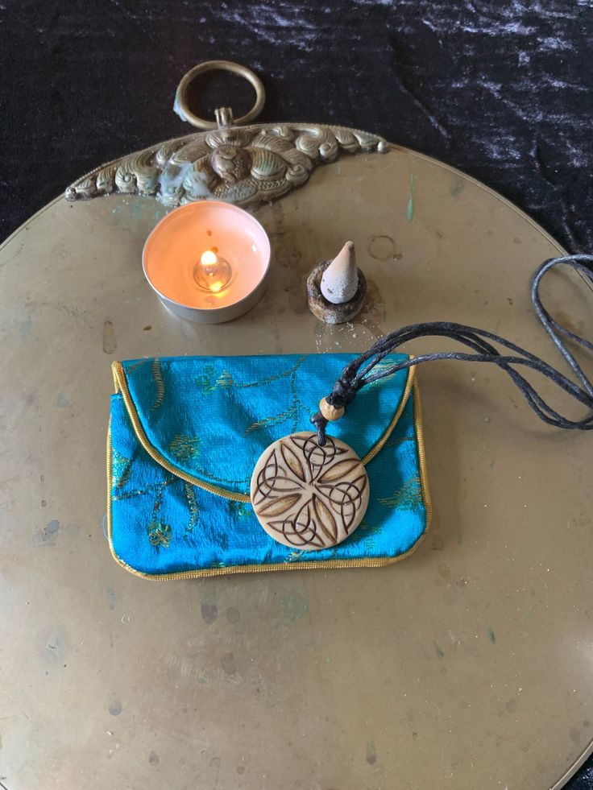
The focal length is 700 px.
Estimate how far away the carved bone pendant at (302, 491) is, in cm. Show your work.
Endpoints: (249, 491), (369, 491)
Actual size ≈ 3.3 cm
Size in the image = 369 − 249 = 120 px
Depth = focal length × actual size / size in the image = 700 × 3.3 / 120 = 19.2 cm
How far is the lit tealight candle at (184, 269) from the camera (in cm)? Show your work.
Endpoints: (141, 261), (271, 261)
Actual size ≈ 4.1 cm
Size in the image = 271 − 141 = 130 px
Depth = focal length × actual size / size in the image = 700 × 4.1 / 130 = 22.1 cm
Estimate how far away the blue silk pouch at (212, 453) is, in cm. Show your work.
Endpoints: (106, 465), (425, 465)
Actual size ≈ 9.0 cm
Size in the image = 425 − 106 = 319 px
Depth = focal length × actual size / size in the image = 700 × 9.0 / 319 = 19.7 cm
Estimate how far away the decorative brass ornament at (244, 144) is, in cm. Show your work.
Endpoints: (65, 197), (387, 144)
Actual size ≈ 10.9 cm
Size in the image = √((387 − 65)² + (197 − 144)²) = 326 px
Depth = focal length × actual size / size in the image = 700 × 10.9 / 326 = 23.4 cm
